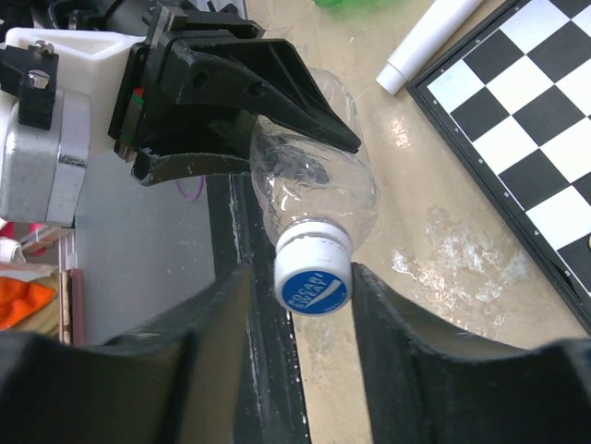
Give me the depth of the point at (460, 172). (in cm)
The camera is 33.1 centimetres from the point at (460, 172).
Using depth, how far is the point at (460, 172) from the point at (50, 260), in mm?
Looks like 910 millimetres.
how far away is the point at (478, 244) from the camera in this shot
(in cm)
About 31.7 centimetres.
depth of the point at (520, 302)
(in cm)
29.5 centimetres or so.
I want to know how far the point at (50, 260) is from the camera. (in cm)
It's 84.6 centimetres away.
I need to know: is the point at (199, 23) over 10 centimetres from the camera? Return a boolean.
True
